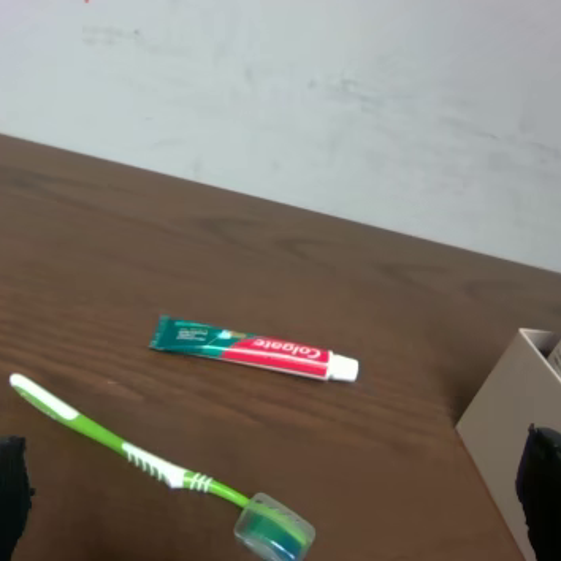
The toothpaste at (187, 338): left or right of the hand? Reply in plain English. It's left for the toothpaste at (187, 338).
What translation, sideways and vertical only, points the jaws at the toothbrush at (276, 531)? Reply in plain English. Move 7 millimetres to the right and 151 millimetres down to align with the toothbrush at (276, 531).
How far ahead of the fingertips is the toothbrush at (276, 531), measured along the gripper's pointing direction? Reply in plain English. Approx. 100 millimetres.
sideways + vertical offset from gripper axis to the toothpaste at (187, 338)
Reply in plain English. The sideways and vertical offset from the gripper's axis to the toothpaste at (187, 338) is 53 millimetres to the left and 125 millimetres down.
